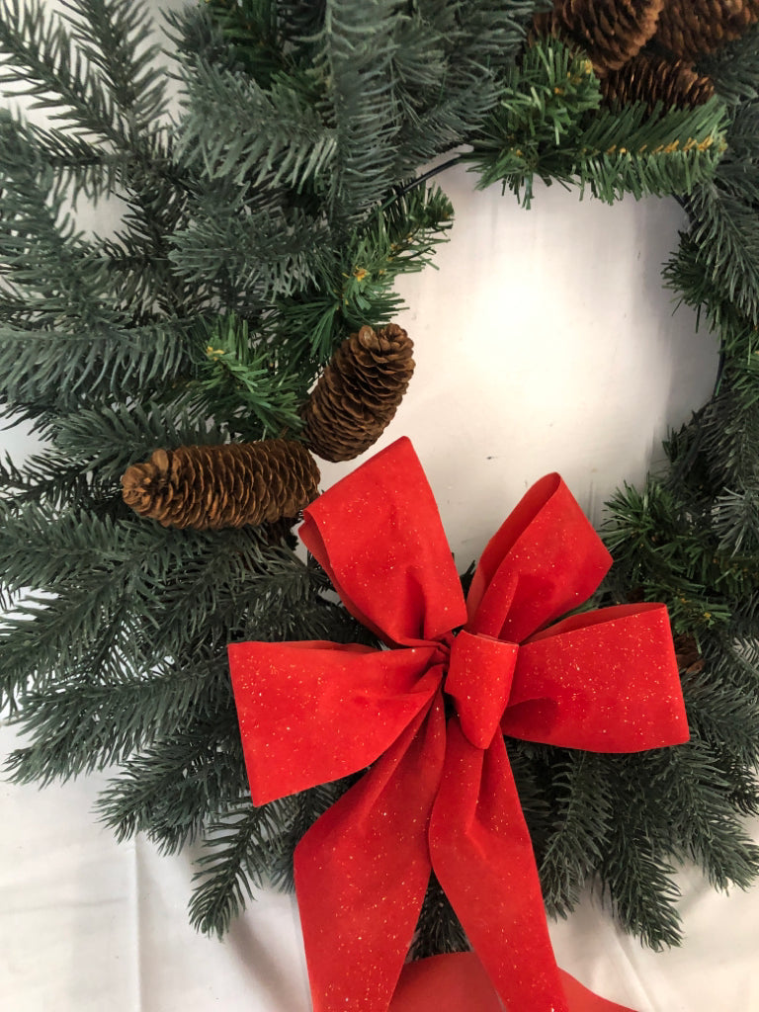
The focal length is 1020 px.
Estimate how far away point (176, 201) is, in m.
0.538
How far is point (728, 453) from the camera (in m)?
0.651
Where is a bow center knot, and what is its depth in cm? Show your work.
Position in the image: (479, 683)
Opposite edges: (478, 748), (480, 634)
Apparent size = √((480 − 478)² + (748 − 634)²) = 114 px
Real size ≈ 5.8 cm
Depth = focal length × real size / apparent size = 1020 × 5.8 / 114 = 51.9 cm
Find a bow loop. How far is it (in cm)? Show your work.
Position in the image: (388, 549)
Opposite edges: (356, 470), (423, 640)
Apparent size = √((423 − 356)² + (640 − 470)²) = 183 px
Real size ≈ 9.7 cm
Depth = focal length × real size / apparent size = 1020 × 9.7 / 183 = 54.1 cm
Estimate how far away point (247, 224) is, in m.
0.507
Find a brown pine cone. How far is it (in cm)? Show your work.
Position in the image: (222, 483)
Opposite edges: (124, 492), (318, 477)
Apparent size = √((318 − 124)² + (492 − 477)²) = 195 px
Real size ≈ 9.4 cm
Depth = focal length × real size / apparent size = 1020 × 9.4 / 195 = 49.2 cm
